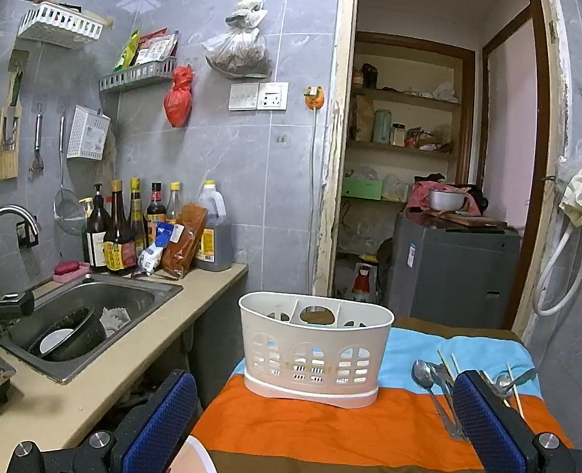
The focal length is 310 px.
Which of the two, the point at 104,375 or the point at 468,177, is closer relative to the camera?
the point at 104,375

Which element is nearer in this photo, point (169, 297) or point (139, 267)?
point (169, 297)

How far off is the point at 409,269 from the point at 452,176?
1.06 metres

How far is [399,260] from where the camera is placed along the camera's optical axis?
145.0cm

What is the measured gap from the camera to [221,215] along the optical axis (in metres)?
0.85

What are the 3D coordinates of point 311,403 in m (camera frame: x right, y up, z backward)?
(0.024, -0.213, -0.360)

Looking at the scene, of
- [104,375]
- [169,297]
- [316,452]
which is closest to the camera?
[316,452]

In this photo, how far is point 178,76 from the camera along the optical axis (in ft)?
2.68

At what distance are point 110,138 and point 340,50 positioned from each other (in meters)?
0.77

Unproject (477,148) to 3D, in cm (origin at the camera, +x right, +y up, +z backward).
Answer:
(120.8, 63.3, -175.9)

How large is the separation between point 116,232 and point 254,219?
1.333 feet

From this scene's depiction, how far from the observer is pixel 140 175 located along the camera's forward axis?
964 millimetres

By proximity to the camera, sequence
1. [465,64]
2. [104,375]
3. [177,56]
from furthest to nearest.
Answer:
1. [465,64]
2. [177,56]
3. [104,375]

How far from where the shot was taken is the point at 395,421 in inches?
12.88

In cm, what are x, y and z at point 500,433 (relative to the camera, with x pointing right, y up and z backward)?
(5.7, -5.2, -5.8)

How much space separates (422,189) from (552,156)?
1.04 metres

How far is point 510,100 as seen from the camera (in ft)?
4.18

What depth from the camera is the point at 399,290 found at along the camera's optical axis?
1.43 m

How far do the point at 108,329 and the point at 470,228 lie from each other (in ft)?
4.53

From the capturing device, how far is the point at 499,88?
1412 millimetres

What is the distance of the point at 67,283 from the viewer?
0.72 metres

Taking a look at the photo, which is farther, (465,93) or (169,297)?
(465,93)

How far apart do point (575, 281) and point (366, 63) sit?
1.93 meters
